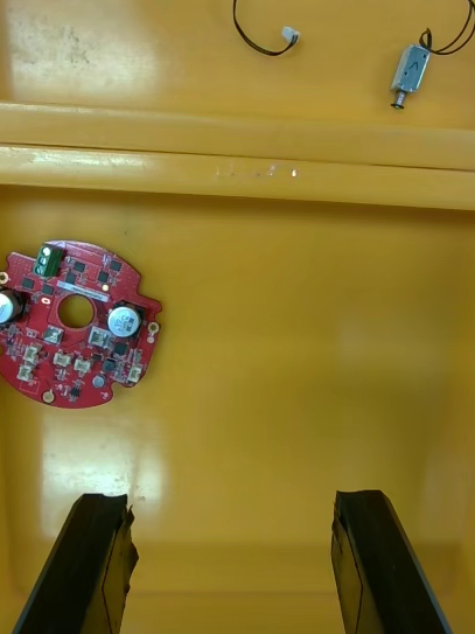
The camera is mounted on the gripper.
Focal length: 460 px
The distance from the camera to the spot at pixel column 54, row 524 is 0.302 metres.
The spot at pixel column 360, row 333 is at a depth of 0.266 metres.
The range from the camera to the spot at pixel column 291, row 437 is 0.286 metres.
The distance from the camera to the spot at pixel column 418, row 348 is 0.271 metres.
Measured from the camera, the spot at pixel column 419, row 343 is 0.270 metres away.
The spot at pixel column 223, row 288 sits 0.255 metres from the camera.
